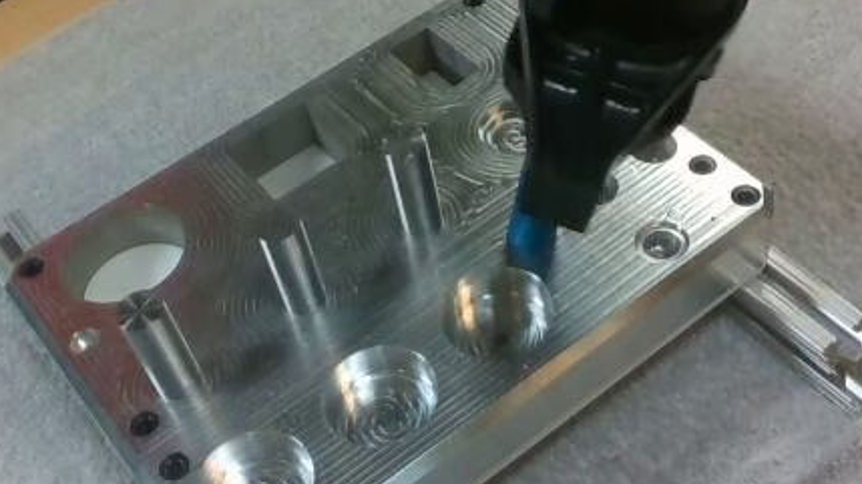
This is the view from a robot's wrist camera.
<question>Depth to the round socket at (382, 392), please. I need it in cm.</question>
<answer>41.4</answer>
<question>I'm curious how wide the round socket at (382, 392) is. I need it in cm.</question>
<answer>4.0</answer>
